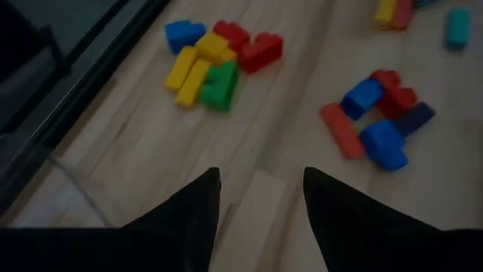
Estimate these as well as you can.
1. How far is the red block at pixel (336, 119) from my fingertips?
Estimated at 24.0 centimetres.
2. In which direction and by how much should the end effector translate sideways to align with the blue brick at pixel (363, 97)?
Just about 14.2 centimetres to the right.
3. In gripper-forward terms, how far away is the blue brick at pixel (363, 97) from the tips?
Roughly 21.4 centimetres ahead of the tips.
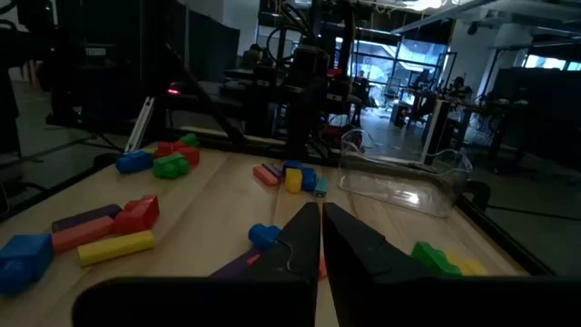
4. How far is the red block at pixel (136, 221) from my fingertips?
Estimated at 33.5 centimetres.
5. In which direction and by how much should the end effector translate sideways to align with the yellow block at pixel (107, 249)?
Just about 22.0 centimetres to the left.
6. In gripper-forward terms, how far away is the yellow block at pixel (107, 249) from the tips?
Roughly 17.9 centimetres ahead of the tips.
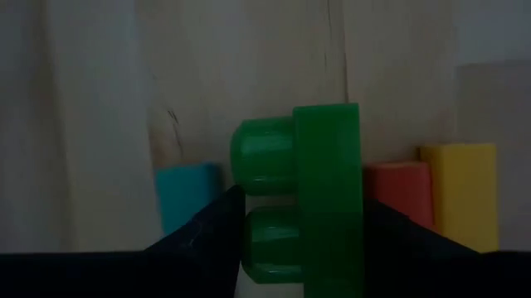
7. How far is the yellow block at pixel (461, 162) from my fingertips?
Estimated at 6.8 centimetres.
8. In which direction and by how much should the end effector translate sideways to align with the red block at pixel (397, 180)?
Just about 4.0 centimetres to the right.
